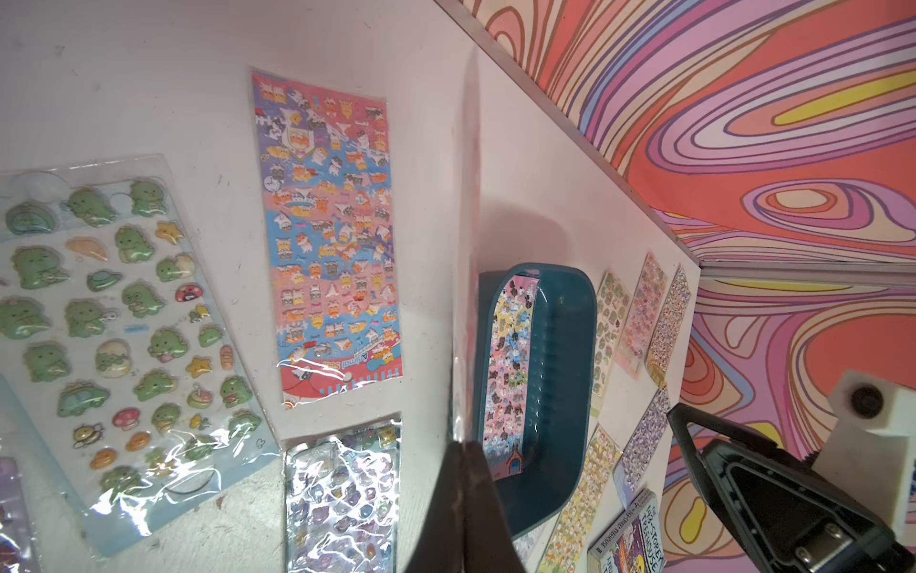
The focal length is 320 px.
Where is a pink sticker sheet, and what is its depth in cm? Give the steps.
Location: (322, 130)
Opposite edges: (268, 239), (392, 228)
Size in pixels = √((392 - 268)² + (239 - 228)²) = 124 px
Real size ≈ 9.3 cm
Distance = focal length · real size / size in pixels = 320 · 9.3 / 124 = 24.0 cm
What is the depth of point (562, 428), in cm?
37.9
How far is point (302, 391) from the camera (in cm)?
24.3
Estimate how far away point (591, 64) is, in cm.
35.9
